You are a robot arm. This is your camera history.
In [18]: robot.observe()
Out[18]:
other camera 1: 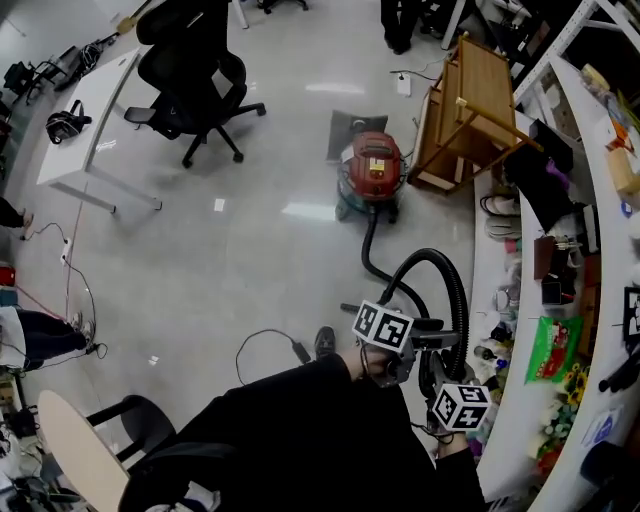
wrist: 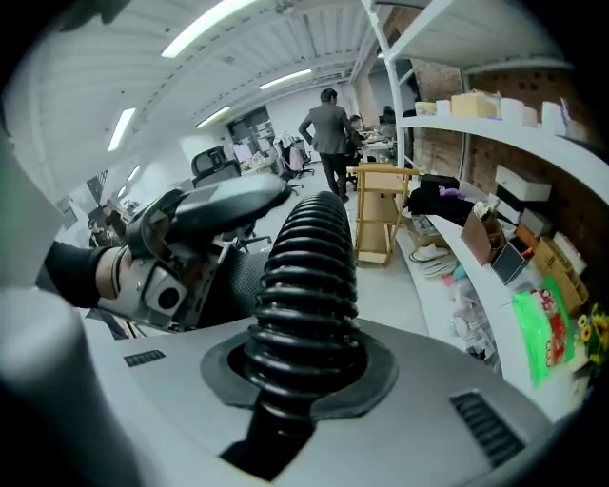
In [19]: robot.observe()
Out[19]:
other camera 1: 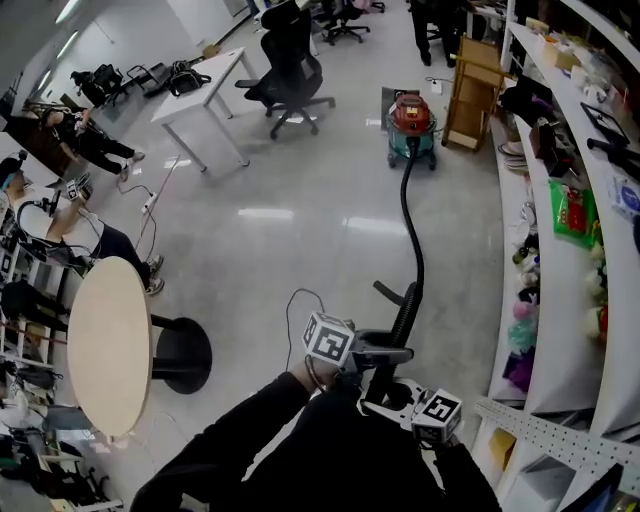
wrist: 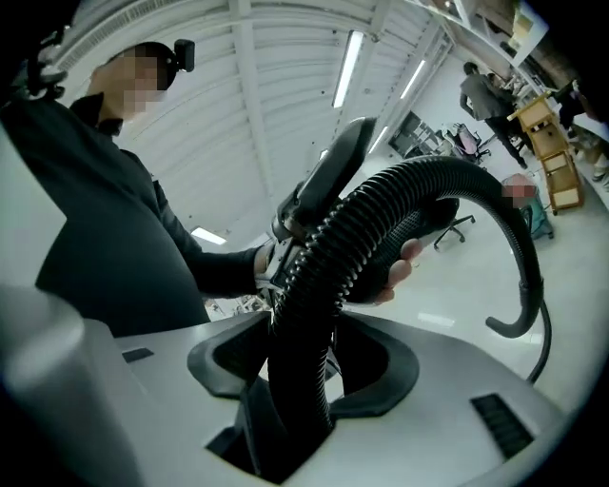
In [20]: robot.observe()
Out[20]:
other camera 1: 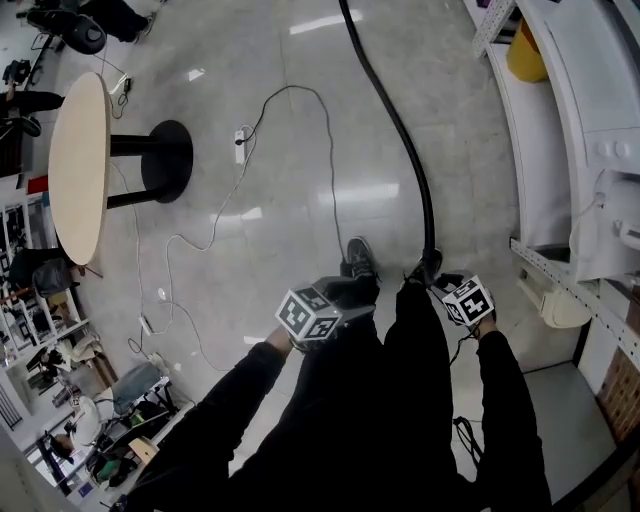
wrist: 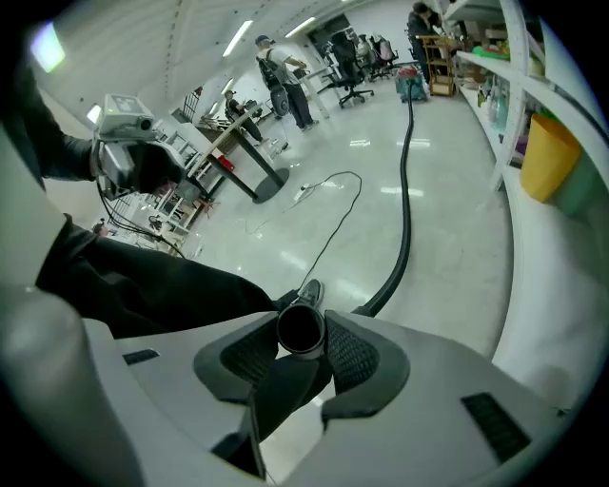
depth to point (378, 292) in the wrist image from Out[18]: 0.9 m
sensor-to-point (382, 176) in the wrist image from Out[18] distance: 0.9 m
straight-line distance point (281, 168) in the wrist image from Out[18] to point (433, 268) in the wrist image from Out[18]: 2.7 m
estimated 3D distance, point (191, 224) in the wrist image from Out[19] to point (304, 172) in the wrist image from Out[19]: 3.0 m
